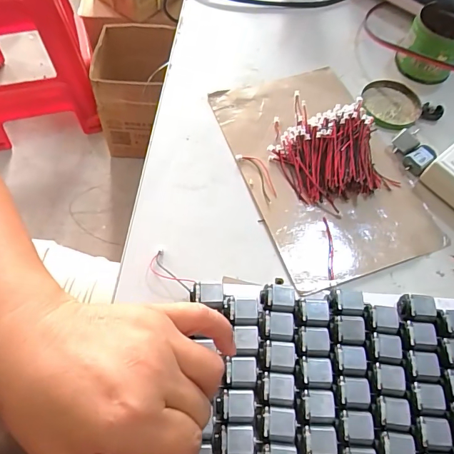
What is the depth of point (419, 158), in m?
0.340
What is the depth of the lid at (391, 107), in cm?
38.4
